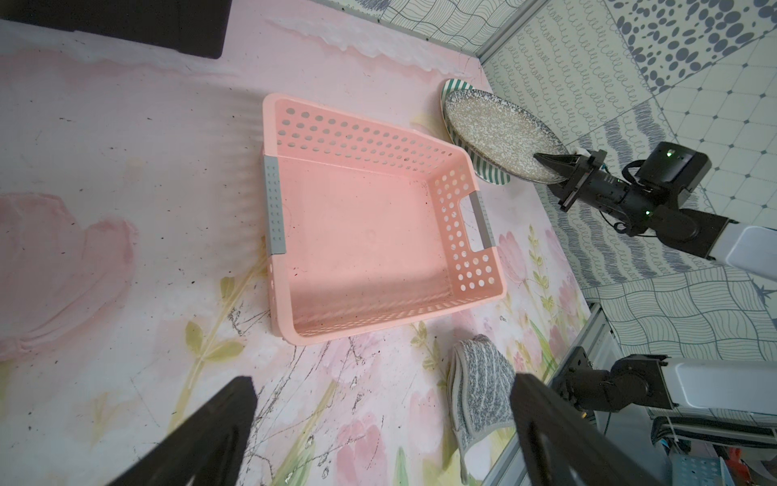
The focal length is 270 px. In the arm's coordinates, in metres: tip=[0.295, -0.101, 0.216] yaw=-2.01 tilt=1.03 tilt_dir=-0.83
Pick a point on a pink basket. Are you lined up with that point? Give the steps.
Pink basket: pixel (376, 264)
Going straight down, the gripper lands at: (267, 382)
Error right in the image ≈ 0.112 m
Error up in the image ≈ 0.127 m
Image right, in the arm's axes = (cos(yaw), sin(yaw)) = (cos(-2.01), sin(-2.01)) = (-0.425, -0.905)
Image up, in the arm's axes = (-sin(yaw), cos(yaw)) = (0.905, -0.425)
Move = error right * image right + error up * image up = 0.112 * (-0.425, -0.905) + 0.127 * (0.905, -0.425) = (0.067, -0.155) m
New position = tip + move = (0.295, -0.101) + (0.067, -0.155) = (0.362, -0.256) m
Distance to move = sqrt(0.067^2 + (-0.155)^2) = 0.169 m
Lined up (within 0.02 m)? 0.169 >= 0.02, so no
